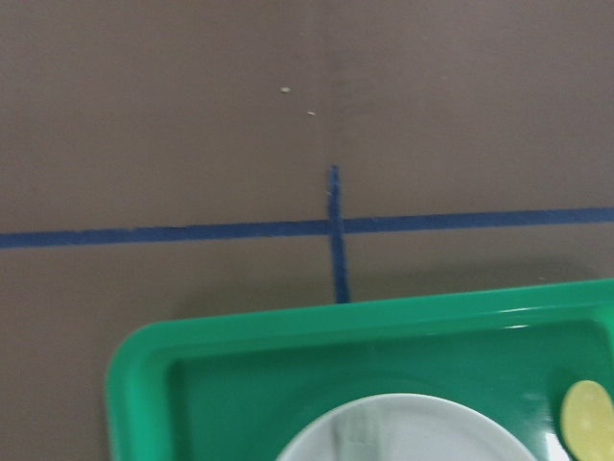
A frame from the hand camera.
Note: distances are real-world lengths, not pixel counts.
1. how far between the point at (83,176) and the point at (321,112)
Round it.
Just about 16 centimetres.
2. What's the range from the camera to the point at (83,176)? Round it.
It's roughly 29 centimetres from the lens.
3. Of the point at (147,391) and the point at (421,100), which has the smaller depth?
I'd say the point at (147,391).
